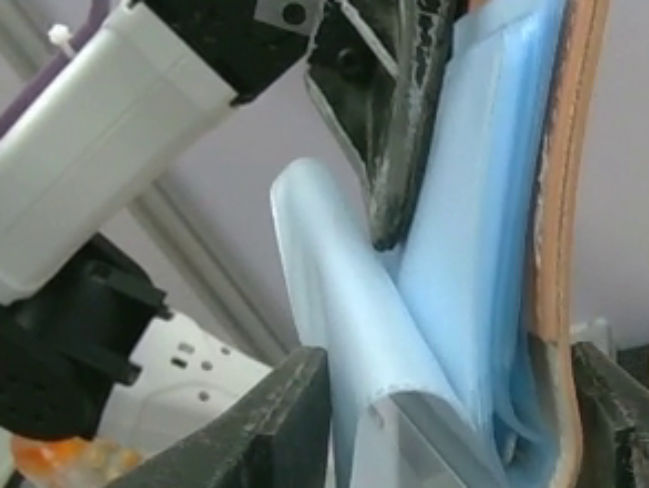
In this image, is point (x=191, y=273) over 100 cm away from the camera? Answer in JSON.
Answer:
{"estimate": false}
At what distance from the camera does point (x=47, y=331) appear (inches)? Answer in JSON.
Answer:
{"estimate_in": 17.3}
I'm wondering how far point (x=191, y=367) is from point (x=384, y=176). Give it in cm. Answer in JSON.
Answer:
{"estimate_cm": 32.2}
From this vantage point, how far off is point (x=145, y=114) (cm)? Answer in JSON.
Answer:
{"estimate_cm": 35.6}
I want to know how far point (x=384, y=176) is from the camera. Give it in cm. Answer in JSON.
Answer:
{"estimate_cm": 16.3}
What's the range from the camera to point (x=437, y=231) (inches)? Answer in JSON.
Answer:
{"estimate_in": 5.6}
